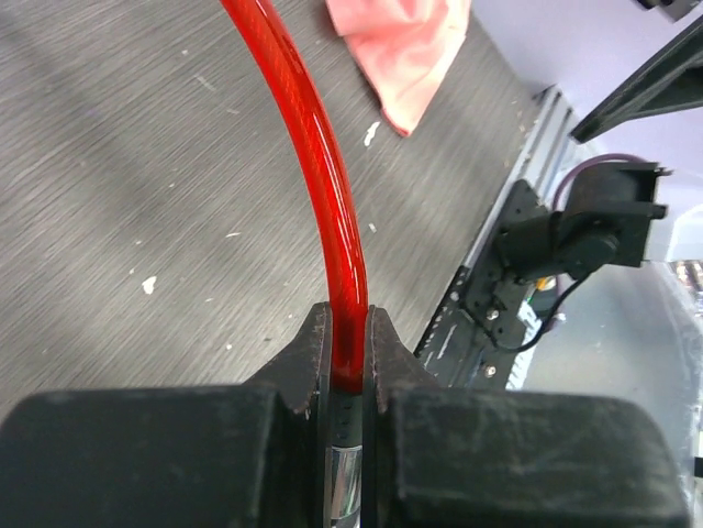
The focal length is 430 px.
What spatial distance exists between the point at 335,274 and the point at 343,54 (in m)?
0.330

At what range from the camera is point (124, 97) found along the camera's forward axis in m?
0.277

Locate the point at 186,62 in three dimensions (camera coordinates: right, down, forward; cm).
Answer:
(-11.9, -14.6, 30.6)

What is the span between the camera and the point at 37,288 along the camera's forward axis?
0.231m

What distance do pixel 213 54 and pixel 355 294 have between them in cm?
27.2

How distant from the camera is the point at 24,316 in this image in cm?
22.5

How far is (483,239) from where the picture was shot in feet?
1.488

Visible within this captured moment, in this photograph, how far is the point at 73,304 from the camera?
0.239 meters

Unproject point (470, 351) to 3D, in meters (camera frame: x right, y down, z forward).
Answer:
(0.112, 0.081, 0.407)

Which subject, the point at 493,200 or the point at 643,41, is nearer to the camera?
the point at 493,200

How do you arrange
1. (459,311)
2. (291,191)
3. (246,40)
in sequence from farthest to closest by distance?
(459,311)
(291,191)
(246,40)

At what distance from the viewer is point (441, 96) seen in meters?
0.466

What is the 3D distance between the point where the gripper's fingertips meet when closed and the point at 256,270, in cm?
16.9

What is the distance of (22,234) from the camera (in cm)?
23.2

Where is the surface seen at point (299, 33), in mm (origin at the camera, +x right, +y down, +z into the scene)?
(-46, -201, 371)

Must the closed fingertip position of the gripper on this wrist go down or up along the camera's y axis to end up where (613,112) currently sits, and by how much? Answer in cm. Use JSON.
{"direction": "up", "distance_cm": 6.6}

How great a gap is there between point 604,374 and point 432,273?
30.3cm

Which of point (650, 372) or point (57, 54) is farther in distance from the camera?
point (650, 372)

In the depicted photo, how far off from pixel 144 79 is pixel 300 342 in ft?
0.865

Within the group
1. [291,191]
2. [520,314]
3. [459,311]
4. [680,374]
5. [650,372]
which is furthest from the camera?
[680,374]

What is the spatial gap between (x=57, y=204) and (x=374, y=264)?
22.6 centimetres

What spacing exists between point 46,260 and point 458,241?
0.339 m

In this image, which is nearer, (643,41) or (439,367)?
(439,367)

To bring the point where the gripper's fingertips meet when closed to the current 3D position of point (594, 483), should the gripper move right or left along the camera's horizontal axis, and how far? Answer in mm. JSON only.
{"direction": "right", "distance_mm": 20}

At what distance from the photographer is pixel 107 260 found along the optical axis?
0.253 metres

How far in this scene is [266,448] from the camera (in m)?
0.038

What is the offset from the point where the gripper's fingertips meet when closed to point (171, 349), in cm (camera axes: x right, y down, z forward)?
(-10.8, 3.4, 11.3)
